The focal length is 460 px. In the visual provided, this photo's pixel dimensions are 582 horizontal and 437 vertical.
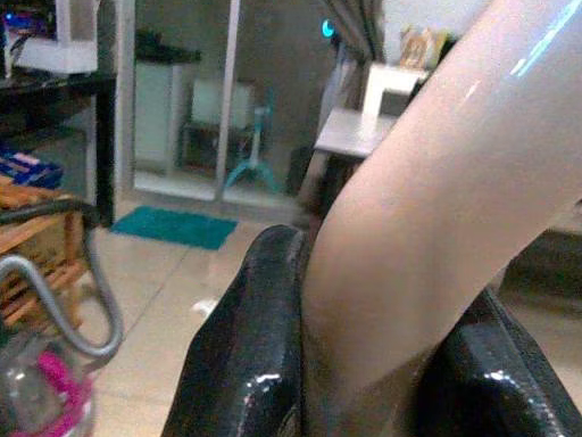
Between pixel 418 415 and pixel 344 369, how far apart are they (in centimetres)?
1.6

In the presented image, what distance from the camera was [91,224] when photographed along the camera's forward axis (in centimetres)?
111.9

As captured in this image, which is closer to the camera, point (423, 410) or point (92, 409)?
point (423, 410)

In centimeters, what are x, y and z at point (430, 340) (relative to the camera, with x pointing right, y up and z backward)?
(1.9, -1.6, -6.1)

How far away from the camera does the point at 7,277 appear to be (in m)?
0.898

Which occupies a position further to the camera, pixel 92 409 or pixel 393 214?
pixel 92 409

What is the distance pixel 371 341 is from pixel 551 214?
29 mm

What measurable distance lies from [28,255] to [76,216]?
0.414 ft

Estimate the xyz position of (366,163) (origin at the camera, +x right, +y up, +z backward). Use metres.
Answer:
(0.010, 0.008, -0.063)

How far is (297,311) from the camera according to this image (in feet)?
0.200

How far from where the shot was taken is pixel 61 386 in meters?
0.887

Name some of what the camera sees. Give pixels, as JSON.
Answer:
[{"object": "dustpan handle", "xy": [481, 172]}]

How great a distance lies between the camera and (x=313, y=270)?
64 millimetres

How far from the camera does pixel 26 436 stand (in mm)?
833

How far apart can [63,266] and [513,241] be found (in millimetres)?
1191

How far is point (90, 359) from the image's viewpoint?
1.090m

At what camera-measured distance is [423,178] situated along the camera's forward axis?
5.6 centimetres
